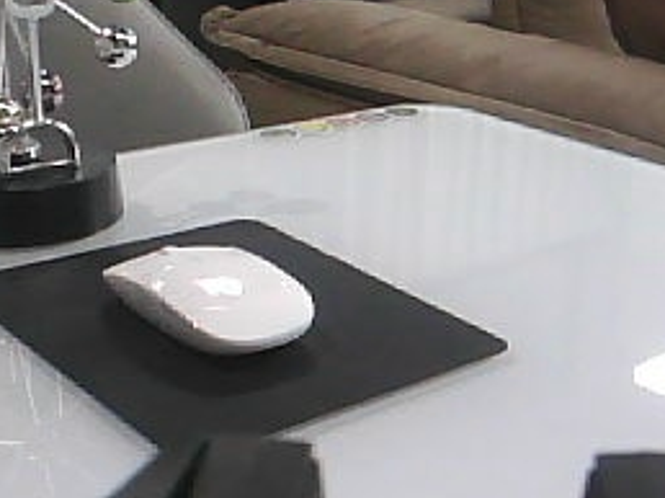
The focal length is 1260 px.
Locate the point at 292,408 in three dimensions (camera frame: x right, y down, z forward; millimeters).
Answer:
(-15, 61, 490)

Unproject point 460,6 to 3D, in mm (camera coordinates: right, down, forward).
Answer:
(195, -371, 1921)

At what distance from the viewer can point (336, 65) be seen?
158.6 centimetres

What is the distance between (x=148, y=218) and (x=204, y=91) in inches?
8.50

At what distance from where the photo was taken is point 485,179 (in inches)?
30.75

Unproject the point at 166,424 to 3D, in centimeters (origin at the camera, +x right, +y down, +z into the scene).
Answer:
(-6.1, 6.5, 47.7)

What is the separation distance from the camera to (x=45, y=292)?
593 millimetres

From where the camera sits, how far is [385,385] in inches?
20.09

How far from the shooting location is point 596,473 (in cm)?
10.8

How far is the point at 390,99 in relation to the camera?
1.526 metres

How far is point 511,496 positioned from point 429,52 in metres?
1.112

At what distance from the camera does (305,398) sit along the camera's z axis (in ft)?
1.632

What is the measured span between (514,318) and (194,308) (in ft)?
0.488

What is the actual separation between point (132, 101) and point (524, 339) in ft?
1.410

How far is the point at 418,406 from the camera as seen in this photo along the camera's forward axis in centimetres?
49.6

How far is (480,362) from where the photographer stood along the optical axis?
534 mm

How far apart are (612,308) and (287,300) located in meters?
0.161

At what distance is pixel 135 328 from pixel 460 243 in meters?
0.195
